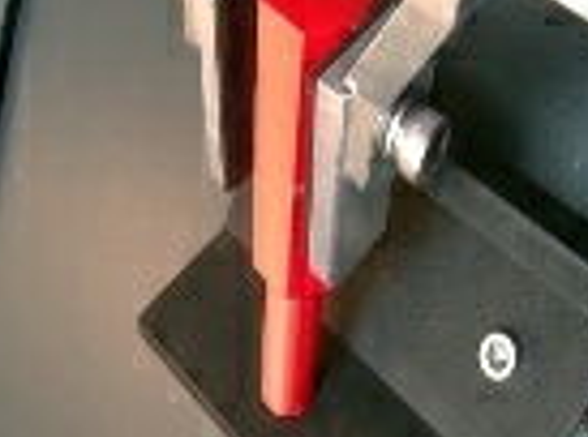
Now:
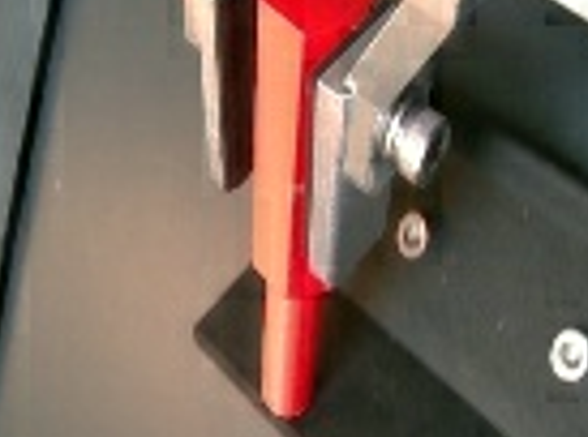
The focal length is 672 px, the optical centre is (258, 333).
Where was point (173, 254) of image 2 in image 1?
[128, 244]
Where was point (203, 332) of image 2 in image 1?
[147, 326]
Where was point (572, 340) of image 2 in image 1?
[499, 342]
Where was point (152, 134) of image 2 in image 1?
[108, 123]
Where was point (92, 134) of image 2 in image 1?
[52, 122]
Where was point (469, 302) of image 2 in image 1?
[405, 299]
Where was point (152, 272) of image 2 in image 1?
[108, 261]
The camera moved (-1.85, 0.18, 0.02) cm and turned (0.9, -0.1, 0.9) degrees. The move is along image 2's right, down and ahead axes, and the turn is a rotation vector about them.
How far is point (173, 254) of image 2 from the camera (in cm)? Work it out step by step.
In image 1: (128, 244)
Lens distortion: small, but non-square pixels can throw off triangulation
Estimated depth: about 27.4 cm
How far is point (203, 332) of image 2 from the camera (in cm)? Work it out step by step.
In image 1: (147, 326)
Lens distortion: small
Without the rotation = (147, 326) rotated by (-0.9, 0.1, -0.9) degrees = (148, 338)
Shift in x = 148 - 203 = -55 px
Pixels from centre = 148 - 258 = -110 px
Depth = (focal length * move right - pixels from centre * move ahead) / shift = (672 * (-1.85) - (-110) * 0.02) / (-55) = (-1243.2 - (-2.2)) / (-55) = -1241 / (-55) = 22.6 cm
